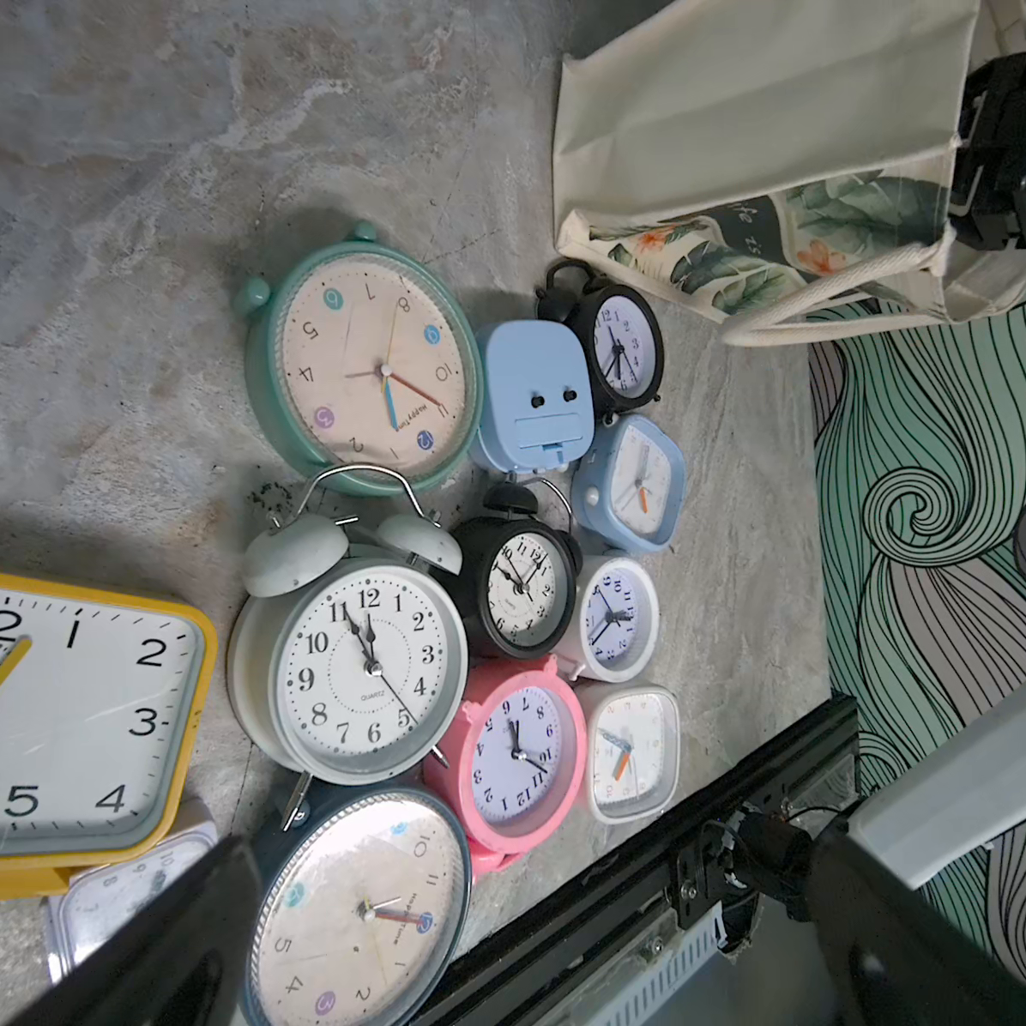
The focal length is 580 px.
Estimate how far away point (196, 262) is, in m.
0.28
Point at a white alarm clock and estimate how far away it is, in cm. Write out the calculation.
Location: (348, 637)
Opposite edges: (297, 509), (403, 771)
Apparent span = √((403 − 297)² + (771 − 509)²) = 283 px
Physical span ≈ 13.3 cm
Distance from the camera = focal length × physical span / apparent span = 580 × 13.3 / 283 = 27.3 cm
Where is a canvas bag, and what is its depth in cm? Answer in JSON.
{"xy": [754, 147], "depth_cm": 32.6}
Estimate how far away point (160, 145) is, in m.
0.28
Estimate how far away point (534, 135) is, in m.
0.43
